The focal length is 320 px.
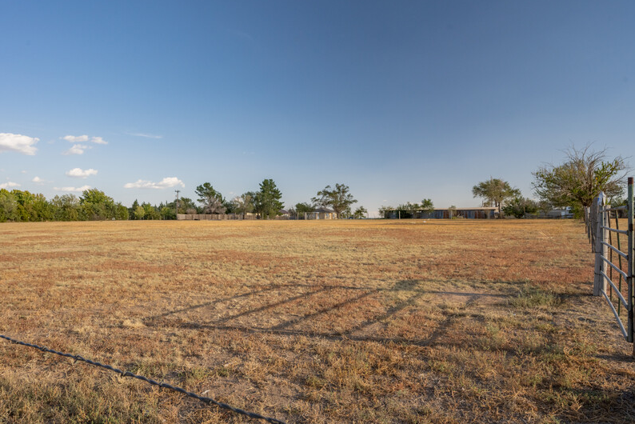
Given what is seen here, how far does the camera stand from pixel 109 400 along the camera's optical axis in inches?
136

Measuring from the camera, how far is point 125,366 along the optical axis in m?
4.32

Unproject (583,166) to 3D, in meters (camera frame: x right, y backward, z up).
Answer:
(15.17, -18.52, 2.55)

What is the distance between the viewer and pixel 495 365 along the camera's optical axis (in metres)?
4.20

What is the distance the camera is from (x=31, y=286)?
29.7ft

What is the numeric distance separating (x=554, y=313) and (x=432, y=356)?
3584mm

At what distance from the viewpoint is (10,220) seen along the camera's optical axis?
76865mm

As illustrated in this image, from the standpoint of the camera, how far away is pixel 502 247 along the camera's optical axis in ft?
58.9

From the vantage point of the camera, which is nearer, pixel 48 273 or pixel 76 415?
pixel 76 415

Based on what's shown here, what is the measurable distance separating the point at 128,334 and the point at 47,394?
1.98m

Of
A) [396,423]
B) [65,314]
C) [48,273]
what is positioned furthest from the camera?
[48,273]

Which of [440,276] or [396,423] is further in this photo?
[440,276]

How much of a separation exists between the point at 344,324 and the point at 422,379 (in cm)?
221

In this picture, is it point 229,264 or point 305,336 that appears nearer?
point 305,336

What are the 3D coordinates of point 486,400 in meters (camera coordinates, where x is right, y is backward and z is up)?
(1.80, -3.44, -2.01)

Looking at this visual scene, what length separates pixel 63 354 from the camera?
12.8 feet

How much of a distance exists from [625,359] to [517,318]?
73.7 inches

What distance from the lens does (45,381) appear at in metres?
3.86

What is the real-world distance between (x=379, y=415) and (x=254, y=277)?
781cm

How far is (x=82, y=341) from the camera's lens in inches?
204

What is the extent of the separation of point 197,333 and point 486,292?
694 centimetres

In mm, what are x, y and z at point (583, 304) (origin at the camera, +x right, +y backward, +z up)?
(5688, -6946, -1989)

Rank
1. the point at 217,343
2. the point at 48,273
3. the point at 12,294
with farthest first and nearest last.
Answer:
the point at 48,273 > the point at 12,294 > the point at 217,343
